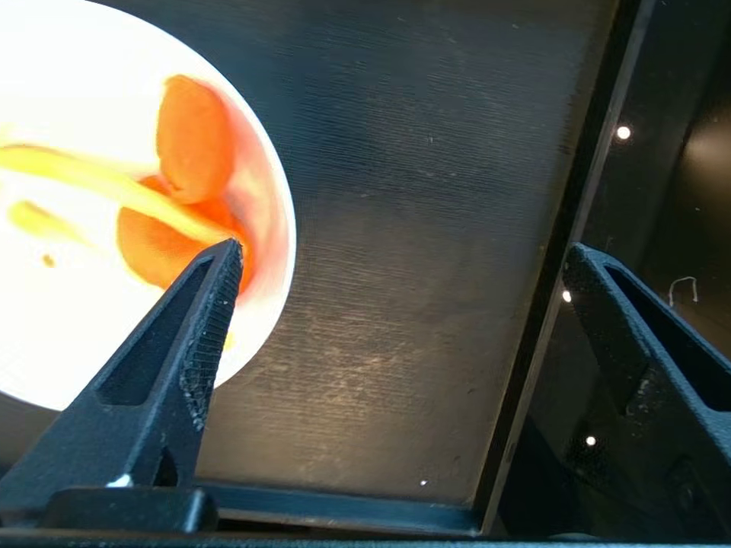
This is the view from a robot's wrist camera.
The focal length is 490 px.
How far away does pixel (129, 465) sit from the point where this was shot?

The distance from the camera to pixel (129, 465) is 7 centimetres.

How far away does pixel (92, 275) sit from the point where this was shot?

The distance from the camera to pixel (92, 275) is 18 centimetres.

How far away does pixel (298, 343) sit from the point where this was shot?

The distance from the camera to pixel (298, 343) is 20 centimetres.

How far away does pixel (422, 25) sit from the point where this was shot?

The distance from the camera to pixel (422, 25) is 16 centimetres.

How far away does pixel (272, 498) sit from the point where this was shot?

The distance from the camera to pixel (272, 498) is 22 centimetres.

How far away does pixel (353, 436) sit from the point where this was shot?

The distance from the camera to pixel (353, 436) is 21 centimetres.

